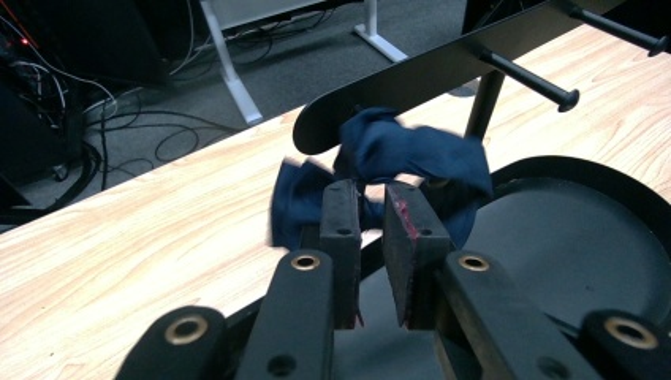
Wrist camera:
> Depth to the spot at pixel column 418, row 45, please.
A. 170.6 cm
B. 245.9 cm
A
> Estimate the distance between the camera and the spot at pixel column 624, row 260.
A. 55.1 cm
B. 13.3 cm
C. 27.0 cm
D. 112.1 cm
C
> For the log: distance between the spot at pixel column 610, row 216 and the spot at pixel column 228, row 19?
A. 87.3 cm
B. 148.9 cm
B
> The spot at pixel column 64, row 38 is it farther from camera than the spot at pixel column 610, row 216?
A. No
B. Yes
B
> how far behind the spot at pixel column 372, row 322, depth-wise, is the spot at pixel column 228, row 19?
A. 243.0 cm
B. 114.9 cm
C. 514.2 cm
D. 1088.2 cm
B
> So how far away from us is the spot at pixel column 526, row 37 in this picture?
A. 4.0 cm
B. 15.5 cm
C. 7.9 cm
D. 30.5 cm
B
